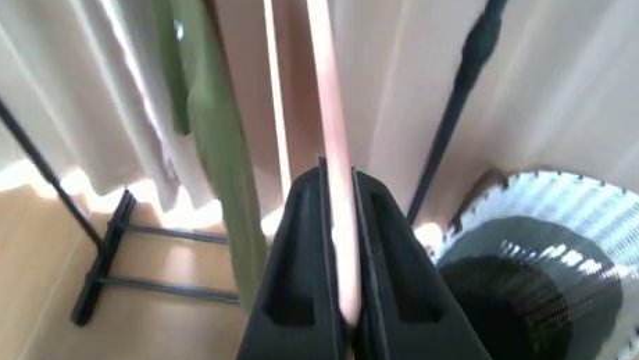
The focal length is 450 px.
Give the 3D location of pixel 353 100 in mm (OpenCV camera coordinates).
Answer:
(64, -152, 889)

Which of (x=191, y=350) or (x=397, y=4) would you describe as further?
(x=191, y=350)

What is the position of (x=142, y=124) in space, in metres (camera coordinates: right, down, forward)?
(-0.394, -0.122, 0.997)

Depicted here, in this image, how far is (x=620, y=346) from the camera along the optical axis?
0.817 meters

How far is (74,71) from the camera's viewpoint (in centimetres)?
86.7

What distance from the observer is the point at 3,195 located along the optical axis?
4.058 ft

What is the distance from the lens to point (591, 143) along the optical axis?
89.1cm

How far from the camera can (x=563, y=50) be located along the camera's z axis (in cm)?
75.1

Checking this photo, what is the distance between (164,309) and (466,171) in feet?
2.604

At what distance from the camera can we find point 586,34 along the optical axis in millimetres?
727

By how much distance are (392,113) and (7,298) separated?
1040 millimetres

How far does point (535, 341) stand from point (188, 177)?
0.947 m

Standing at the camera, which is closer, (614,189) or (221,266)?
(614,189)

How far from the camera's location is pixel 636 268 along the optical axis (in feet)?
2.772

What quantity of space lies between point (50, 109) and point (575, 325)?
4.068 ft

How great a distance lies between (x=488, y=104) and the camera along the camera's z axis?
0.850 meters

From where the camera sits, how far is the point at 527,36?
73.1cm

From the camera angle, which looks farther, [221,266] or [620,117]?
[221,266]

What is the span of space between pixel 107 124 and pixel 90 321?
48.9 cm

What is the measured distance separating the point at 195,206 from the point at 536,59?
88.7 centimetres

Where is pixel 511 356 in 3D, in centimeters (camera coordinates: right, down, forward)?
(44.6, 41.2, 104.7)
